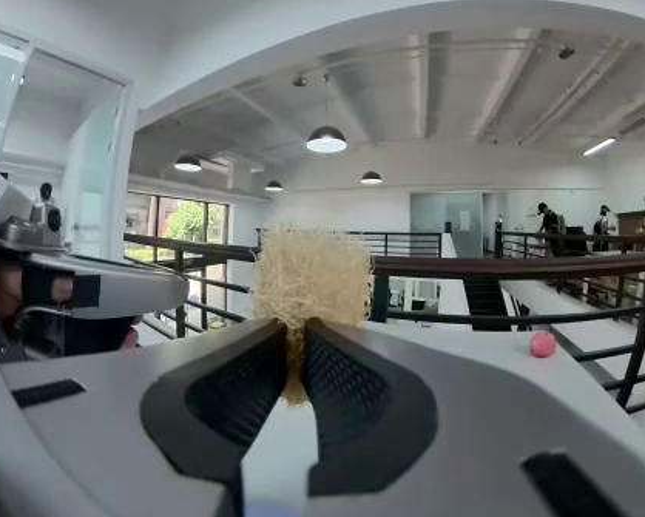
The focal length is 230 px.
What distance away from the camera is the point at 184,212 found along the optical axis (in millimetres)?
5591

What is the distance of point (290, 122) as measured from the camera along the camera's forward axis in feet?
14.988

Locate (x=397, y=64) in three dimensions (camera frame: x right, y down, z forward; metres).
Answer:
(1.266, -2.964, 2.793)

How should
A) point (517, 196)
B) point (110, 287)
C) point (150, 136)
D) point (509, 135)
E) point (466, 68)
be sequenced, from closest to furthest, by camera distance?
1. point (110, 287)
2. point (466, 68)
3. point (150, 136)
4. point (509, 135)
5. point (517, 196)

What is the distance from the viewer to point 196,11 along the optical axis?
4.056ft

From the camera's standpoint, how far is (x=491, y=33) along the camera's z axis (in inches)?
71.24

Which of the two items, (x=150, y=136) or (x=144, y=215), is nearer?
(x=150, y=136)

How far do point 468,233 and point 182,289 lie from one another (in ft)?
23.765

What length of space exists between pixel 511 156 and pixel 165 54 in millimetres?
7534

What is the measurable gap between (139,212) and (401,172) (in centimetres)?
694.2

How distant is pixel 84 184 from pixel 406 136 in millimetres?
6520

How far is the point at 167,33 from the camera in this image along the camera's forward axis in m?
1.390

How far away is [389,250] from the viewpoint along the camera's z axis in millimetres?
6540

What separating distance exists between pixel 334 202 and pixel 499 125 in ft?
15.654

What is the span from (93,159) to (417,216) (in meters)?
6.879

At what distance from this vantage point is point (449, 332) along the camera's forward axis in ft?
2.596

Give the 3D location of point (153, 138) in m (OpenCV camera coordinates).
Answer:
(-3.681, -2.469, 3.833)

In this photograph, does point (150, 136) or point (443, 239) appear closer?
point (150, 136)

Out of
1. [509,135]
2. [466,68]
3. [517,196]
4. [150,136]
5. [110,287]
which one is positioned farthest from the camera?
[517,196]

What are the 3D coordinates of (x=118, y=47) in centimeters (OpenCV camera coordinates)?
(-184.6, -180.1, 106.9)

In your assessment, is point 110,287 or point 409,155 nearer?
point 110,287

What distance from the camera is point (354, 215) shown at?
21.413ft

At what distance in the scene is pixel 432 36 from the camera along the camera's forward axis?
2114mm
